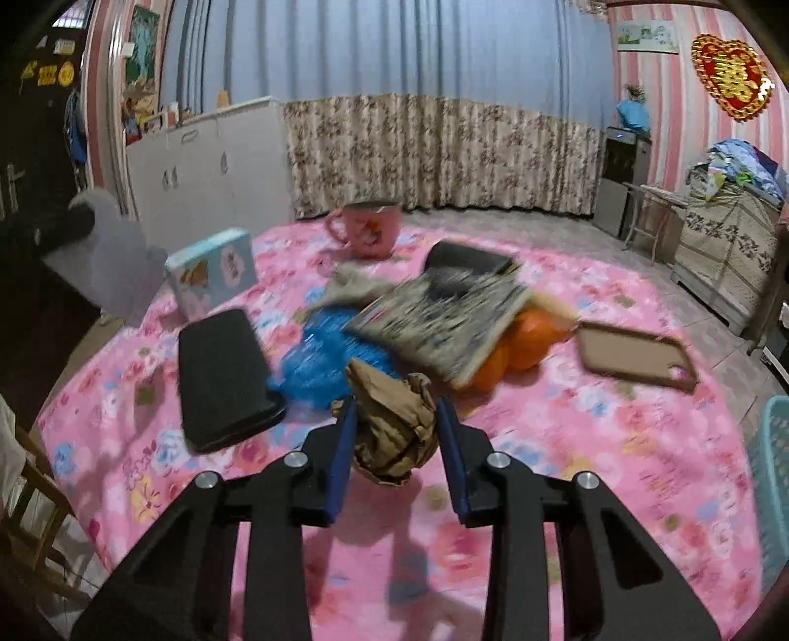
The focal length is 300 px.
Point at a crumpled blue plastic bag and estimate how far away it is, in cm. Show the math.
Position in the image: (321, 360)
Endpoints: (269, 384), (364, 340)
Size in pixels = √((364 - 269)² + (384 - 340)²) = 105 px
True size ≈ 7.4 cm
Distance = focal length · true size / size in pixels = 300 · 7.4 / 105 = 21.1 cm
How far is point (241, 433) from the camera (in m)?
0.174
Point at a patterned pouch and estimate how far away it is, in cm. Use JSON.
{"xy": [444, 321], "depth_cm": 20.0}
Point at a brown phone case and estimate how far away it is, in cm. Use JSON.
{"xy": [636, 353], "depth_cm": 23.4}
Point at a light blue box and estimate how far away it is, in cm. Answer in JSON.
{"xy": [212, 276], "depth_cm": 30.0}
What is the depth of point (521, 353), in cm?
21.1
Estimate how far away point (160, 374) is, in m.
0.216
